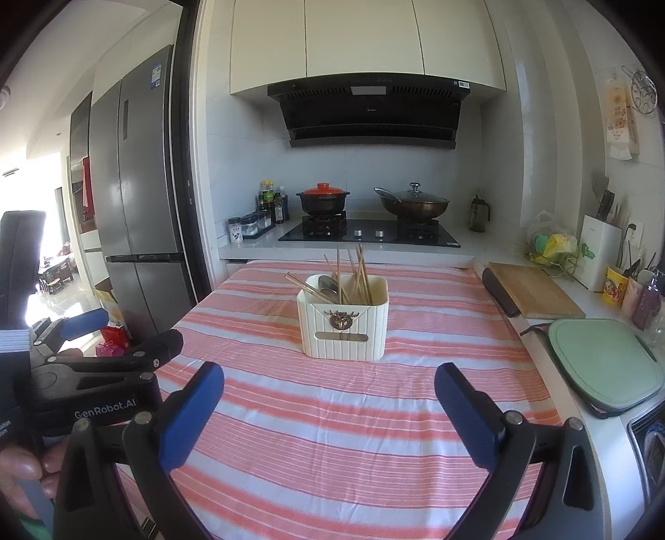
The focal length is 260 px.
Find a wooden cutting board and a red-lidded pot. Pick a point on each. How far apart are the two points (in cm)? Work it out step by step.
Wooden cutting board: pixel (532, 289), depth ~ 53.2 cm
Red-lidded pot: pixel (324, 199), depth ~ 109.3 cm
Gap in the image plane ~ 69.7 cm
Depth gap = 109.3 - 53.2 = 56.1 cm
Distance = sqrt(gap in the image plane**2 + depth gap**2) = sqrt(69.7**2 + 56.1**2) = 89.5 cm
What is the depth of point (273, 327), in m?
0.584
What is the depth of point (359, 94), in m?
0.938
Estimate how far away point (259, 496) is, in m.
0.234
